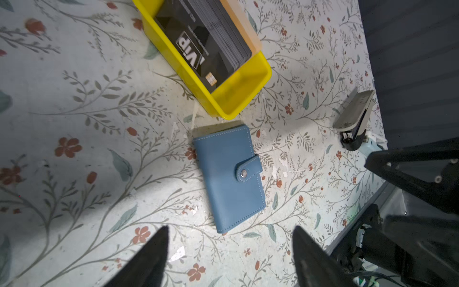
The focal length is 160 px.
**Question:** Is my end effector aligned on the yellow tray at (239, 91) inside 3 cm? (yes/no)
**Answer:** no

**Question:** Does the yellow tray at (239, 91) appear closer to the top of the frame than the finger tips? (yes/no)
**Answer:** yes

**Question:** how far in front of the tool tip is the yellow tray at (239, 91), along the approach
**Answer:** 146 mm

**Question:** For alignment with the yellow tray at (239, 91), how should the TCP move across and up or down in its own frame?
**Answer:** 14 mm right / 52 mm up

